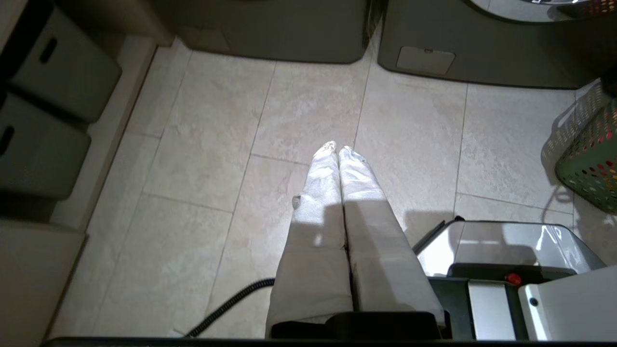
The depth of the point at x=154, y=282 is 100.3 centimetres.
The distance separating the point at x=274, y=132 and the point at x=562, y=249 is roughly 84.7 centimetres.
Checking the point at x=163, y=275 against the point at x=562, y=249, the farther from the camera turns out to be the point at x=163, y=275.
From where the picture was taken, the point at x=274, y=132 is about 108.8 centimetres away.
